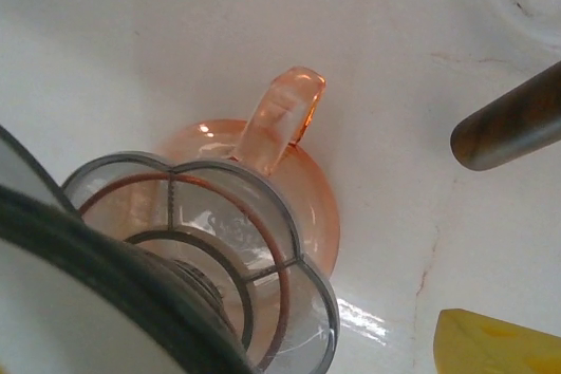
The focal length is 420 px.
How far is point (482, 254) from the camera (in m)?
0.20
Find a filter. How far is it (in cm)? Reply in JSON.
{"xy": [43, 328], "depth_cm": 4.1}
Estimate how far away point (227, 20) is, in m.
0.20
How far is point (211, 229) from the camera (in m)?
0.12
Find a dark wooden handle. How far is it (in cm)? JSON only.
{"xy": [528, 115], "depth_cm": 12.6}
